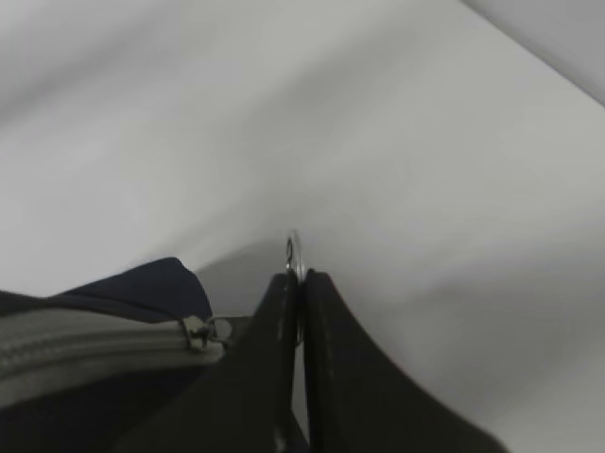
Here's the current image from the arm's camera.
The surface at (375, 338) is how far from the surface at (339, 314) (millimetres)? Digits only. 151
Estimate the camera's range to the surface at (339, 314). I need it in millimetres. Digits only. 95
how far away is the surface at (67, 41) from the camera in this shot
I need it in millimetres. Digits only. 392
Estimate depth: the surface at (230, 35). I need it in millimetres. Digits only. 351
How much distance separates the camera from the surface at (325, 197) (millimetres)? Digits only. 275
How far apart are the surface at (67, 41) and the surface at (587, 262) in real space, point to point (millimetres)? Digits only. 410
Answer this for the image: the surface at (124, 64) closer to the camera than the surface at (587, 262)? Reply YES or NO. NO.
